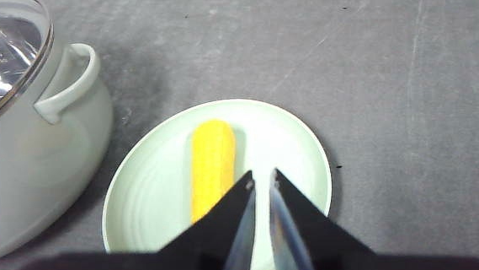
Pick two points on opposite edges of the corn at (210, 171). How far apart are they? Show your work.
Actual size: about 3.9 cm
Edges: (191, 171), (234, 171)
Size in the image = 234 - 191 = 43 px
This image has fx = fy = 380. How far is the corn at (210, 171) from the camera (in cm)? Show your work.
Depth = focal length * actual size / size in the image = 380 * 3.9 / 43 = 34.5 cm
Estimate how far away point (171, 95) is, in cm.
45.2
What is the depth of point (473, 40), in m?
0.430
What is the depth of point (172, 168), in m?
0.377
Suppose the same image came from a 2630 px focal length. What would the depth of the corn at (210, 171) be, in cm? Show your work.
Depth = focal length * actual size / size in the image = 2630 * 3.9 / 43 = 238.5 cm
